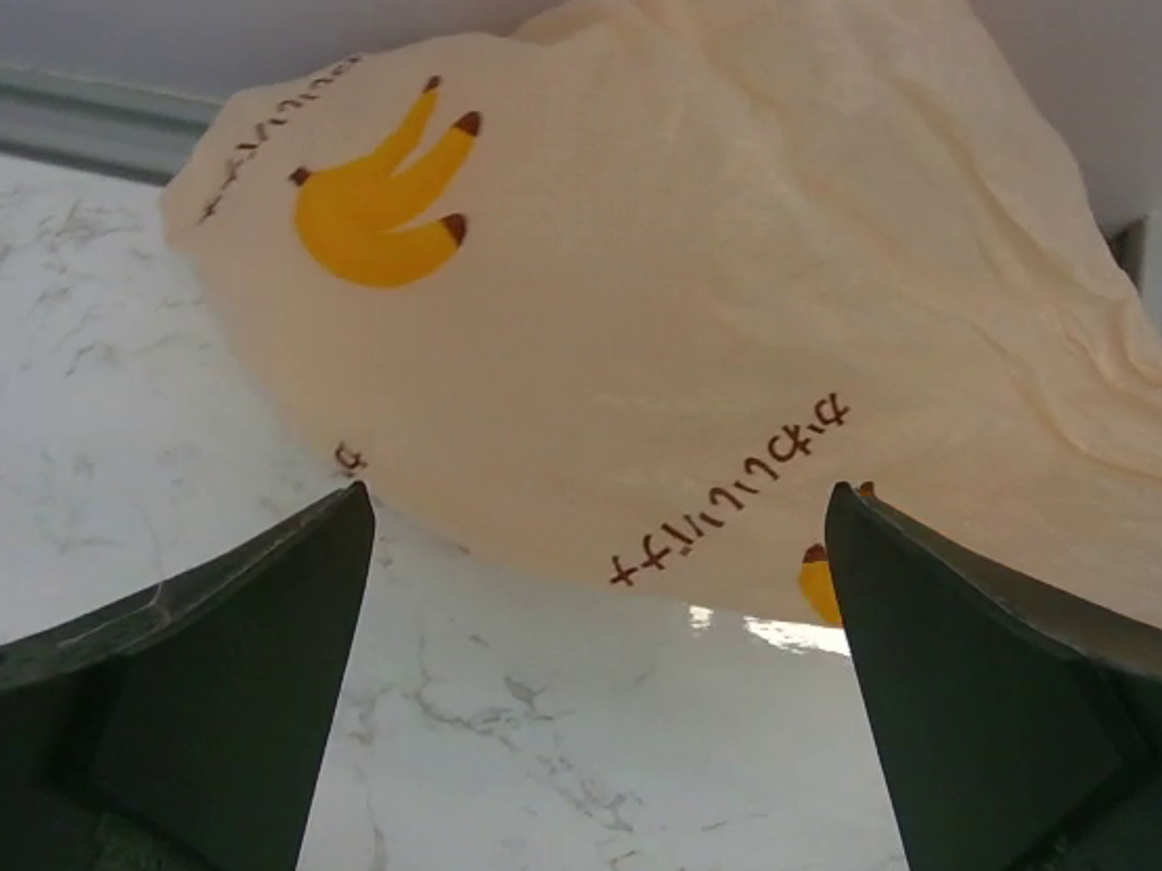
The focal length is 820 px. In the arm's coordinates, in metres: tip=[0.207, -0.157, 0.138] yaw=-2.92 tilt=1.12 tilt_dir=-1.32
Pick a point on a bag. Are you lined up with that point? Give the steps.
Bag: pixel (677, 258)
Spot straight below the gripper: (614, 541)
Error right in the image ~ 0.018 m
Error up in the image ~ 0.062 m
Image right, in the arm's axes = (cos(yaw), sin(yaw)) = (cos(-2.92), sin(-2.92)) = (-0.976, -0.220)
Image up, in the arm's axes = (-sin(yaw), cos(yaw)) = (0.220, -0.976)
Move = error right * image right + error up * image up = 0.018 * (-0.976, -0.220) + 0.062 * (0.220, -0.976) = (-0.004, -0.064) m
New position = tip + move = (0.207, -0.157) + (-0.004, -0.064) = (0.203, -0.221) m
Length of the move = sqrt((-0.004)**2 + (-0.064)**2) = 0.064 m
Lined up (within 0.02 m)? 0.064 >= 0.02, so no
